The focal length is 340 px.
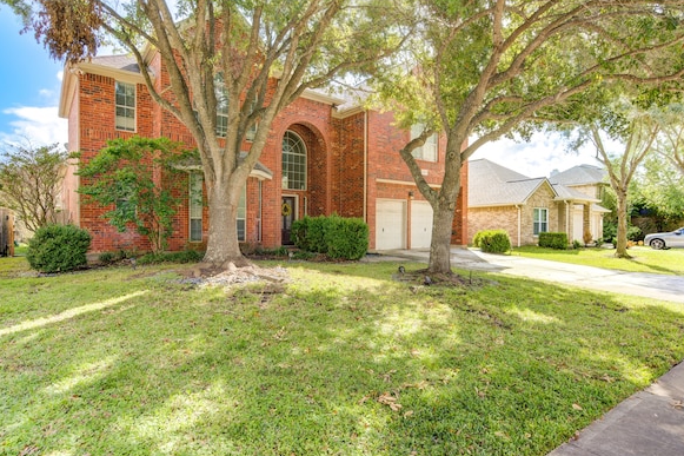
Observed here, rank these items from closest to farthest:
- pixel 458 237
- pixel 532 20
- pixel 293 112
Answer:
pixel 532 20, pixel 293 112, pixel 458 237

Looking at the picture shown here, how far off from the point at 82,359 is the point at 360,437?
291 centimetres

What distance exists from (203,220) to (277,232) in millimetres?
2806

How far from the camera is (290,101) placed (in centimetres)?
867

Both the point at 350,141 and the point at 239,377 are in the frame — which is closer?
the point at 239,377

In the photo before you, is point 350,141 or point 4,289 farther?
point 350,141

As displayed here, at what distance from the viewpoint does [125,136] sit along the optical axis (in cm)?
1122

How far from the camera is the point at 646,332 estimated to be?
474 centimetres

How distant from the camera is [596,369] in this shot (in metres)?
3.55

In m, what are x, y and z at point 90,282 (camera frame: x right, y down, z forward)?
(-5.18, 1.12, 6.93)

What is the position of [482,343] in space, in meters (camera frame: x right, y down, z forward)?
(1.68, 1.39, 4.13)

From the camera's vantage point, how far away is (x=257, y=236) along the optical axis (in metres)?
12.9

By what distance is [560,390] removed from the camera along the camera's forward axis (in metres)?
3.05

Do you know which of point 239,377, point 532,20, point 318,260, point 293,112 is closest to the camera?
point 239,377

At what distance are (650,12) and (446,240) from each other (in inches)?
204

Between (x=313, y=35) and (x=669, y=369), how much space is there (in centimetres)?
824

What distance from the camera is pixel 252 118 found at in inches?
338

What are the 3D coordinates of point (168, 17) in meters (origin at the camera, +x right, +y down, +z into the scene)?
(-3.34, -4.06, 6.58)

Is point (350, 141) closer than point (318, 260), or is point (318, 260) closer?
point (318, 260)

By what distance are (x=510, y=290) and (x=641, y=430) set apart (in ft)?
16.0

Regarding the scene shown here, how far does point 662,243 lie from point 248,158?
2657 cm

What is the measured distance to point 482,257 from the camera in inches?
548

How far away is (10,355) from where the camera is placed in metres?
3.49
